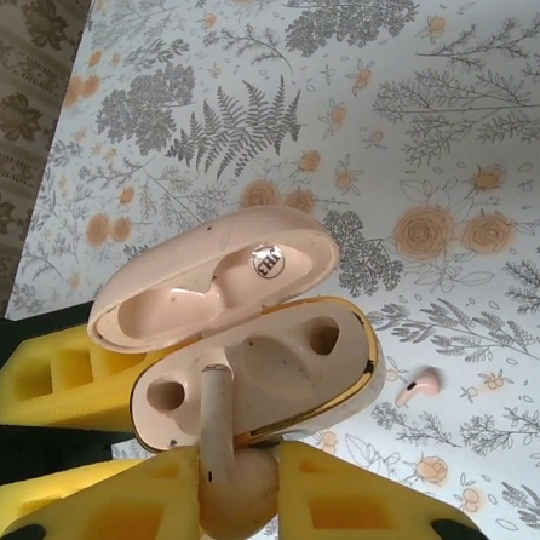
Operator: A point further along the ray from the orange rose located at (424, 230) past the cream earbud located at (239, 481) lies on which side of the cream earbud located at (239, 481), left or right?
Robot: left
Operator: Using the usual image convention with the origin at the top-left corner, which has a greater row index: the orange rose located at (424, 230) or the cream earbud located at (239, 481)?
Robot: the cream earbud
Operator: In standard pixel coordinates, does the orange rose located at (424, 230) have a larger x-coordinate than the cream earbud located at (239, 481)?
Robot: yes
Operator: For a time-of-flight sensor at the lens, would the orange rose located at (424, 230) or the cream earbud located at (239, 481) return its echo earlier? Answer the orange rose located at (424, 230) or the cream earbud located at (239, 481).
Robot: the cream earbud
